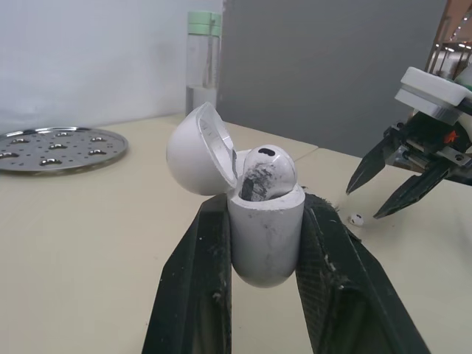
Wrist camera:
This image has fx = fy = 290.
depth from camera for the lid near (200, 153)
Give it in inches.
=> 2.9in
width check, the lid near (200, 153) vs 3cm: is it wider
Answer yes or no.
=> no
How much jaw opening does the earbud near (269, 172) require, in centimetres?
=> 1.4cm
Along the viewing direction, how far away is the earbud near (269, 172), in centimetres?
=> 7.3cm
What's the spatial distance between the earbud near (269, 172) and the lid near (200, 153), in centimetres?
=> 1.8cm
